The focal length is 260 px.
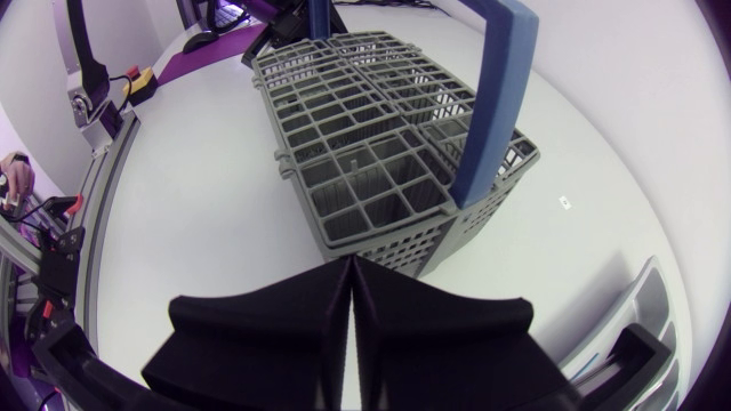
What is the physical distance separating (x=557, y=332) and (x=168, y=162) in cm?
52.5

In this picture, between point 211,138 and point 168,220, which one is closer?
point 168,220

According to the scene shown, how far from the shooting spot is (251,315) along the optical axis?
0.038 m

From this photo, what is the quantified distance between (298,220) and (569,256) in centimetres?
30.0

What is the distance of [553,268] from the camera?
20.5cm

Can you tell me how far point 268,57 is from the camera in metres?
0.206

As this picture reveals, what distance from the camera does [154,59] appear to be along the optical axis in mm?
1738

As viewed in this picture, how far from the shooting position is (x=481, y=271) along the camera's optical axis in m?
0.213

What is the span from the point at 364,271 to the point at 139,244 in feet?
1.014

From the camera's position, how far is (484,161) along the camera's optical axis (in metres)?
0.110

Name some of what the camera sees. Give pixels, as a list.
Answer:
- basket (366,150)

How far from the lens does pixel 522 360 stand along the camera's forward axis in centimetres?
3.2

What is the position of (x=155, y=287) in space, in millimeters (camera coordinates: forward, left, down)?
(204, 213, 101)

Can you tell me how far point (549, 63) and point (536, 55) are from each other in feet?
0.148

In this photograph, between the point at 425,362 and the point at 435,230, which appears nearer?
the point at 425,362

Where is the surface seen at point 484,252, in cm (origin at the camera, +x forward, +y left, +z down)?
(22.3, -12.5, 5.8)

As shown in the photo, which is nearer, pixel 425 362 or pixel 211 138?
pixel 425 362

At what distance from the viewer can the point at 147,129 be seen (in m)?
0.369
